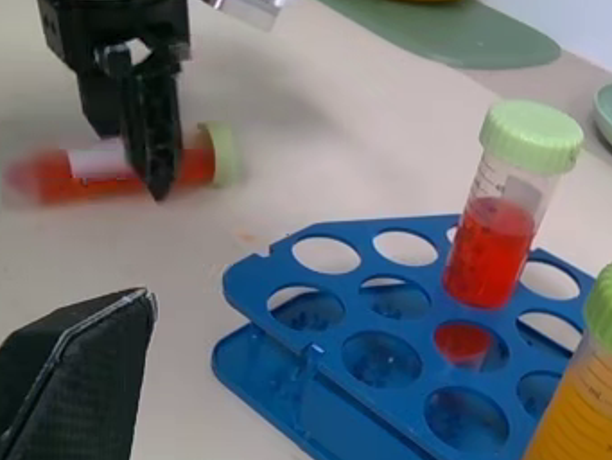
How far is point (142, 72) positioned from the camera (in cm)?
32.8

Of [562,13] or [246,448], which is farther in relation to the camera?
[562,13]

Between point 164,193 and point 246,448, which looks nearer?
point 246,448

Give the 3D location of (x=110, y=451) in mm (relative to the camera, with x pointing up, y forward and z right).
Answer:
(-26, 82, -23)

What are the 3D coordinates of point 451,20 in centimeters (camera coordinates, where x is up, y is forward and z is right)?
(21.6, 73.8, 15.0)

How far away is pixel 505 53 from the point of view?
2.243 feet

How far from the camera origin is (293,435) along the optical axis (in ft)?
0.859

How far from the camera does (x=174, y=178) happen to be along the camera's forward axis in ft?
1.206

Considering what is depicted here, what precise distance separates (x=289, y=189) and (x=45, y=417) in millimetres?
344

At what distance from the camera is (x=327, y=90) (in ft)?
1.760

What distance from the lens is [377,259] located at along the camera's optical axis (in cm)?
29.0

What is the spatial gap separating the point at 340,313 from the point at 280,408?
0.044 m

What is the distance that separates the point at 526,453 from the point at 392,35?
534 millimetres

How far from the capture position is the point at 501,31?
0.738m

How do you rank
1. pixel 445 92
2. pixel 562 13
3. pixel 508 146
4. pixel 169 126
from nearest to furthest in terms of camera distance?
pixel 508 146, pixel 169 126, pixel 445 92, pixel 562 13

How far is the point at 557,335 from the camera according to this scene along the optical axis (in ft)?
0.910

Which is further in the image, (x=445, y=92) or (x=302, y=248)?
(x=445, y=92)

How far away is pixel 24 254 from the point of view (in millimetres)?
326

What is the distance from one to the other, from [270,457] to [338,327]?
54 mm

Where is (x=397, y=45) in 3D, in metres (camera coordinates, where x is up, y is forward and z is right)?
(0.167, 0.651, 0.083)

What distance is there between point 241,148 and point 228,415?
210mm

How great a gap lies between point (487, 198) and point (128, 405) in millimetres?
187

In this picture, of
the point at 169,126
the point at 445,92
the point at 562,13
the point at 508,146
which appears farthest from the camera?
the point at 562,13
